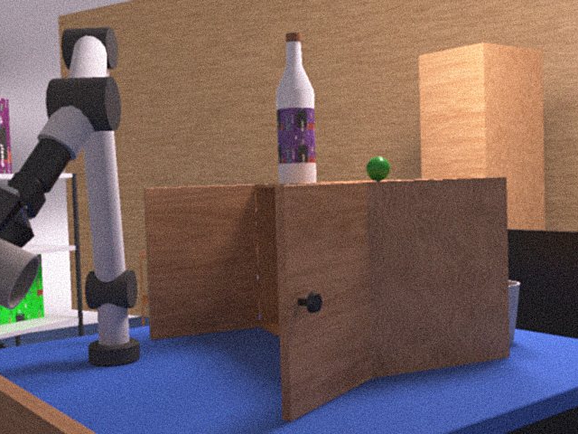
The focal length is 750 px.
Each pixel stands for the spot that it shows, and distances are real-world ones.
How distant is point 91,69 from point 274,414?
53.6 centimetres

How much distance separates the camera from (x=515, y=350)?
1342 mm

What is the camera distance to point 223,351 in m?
1.418

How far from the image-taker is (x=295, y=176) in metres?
1.498

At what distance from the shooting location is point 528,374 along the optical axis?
46.31 inches

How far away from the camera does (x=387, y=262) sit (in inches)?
47.00

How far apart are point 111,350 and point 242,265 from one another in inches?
14.84

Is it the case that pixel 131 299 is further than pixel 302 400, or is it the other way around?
pixel 131 299

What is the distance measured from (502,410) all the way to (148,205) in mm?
819

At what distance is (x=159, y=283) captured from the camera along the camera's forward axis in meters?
1.535

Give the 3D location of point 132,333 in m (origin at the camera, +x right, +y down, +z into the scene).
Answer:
(-0.336, 0.249, 1.623)

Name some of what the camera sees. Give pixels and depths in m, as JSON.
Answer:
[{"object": "bottle", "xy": [295, 119], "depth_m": 1.492}, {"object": "ball", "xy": [377, 168], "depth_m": 1.296}]

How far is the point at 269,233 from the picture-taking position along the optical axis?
63.97 inches

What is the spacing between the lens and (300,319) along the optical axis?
100.1 cm

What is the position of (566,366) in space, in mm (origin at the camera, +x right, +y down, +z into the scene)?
(453, 244, 1217)

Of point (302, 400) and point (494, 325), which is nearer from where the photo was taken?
point (302, 400)

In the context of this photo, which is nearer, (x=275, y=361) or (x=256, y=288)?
(x=275, y=361)

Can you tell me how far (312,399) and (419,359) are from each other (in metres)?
0.266
